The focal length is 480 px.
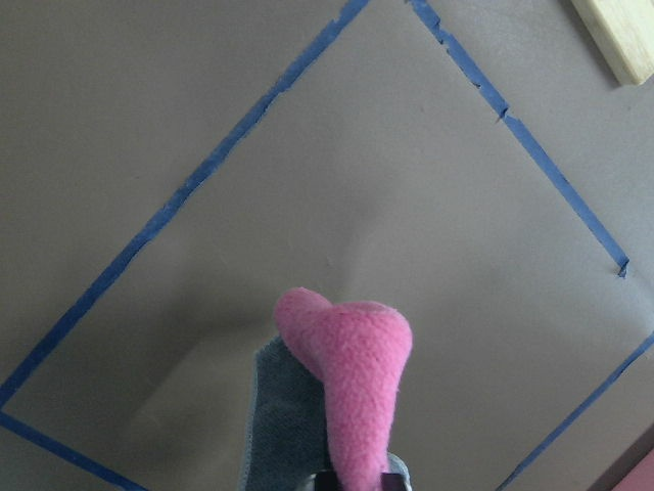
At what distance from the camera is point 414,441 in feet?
1.344

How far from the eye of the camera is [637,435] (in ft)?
1.532

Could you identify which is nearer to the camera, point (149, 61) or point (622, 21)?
point (149, 61)

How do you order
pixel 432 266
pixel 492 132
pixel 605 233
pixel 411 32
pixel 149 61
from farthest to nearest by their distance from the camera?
pixel 605 233
pixel 432 266
pixel 492 132
pixel 411 32
pixel 149 61

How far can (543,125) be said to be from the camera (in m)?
0.347

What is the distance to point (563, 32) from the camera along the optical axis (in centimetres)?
32.9

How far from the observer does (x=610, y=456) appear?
0.467m

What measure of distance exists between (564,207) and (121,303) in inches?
13.20

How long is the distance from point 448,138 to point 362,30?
0.307 ft

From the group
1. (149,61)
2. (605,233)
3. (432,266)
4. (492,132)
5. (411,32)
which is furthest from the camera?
(605,233)

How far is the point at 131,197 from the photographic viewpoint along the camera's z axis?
301 mm

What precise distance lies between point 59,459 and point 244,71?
0.301m

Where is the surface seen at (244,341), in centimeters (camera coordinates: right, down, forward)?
(-6.0, 6.8, 34.7)

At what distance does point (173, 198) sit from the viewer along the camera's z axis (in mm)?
307

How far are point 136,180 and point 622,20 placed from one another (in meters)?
0.340

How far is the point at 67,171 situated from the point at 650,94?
41.4cm

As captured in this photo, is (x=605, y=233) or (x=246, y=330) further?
(x=605, y=233)

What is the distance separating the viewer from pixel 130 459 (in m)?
0.356

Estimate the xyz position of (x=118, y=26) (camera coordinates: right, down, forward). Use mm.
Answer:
(-120, -127, 272)

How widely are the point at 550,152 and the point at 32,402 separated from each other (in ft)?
1.350

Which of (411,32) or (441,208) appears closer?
(411,32)

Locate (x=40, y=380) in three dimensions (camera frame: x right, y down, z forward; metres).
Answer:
(-0.196, 0.090, 0.323)

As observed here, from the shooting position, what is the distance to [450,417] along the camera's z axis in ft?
1.345
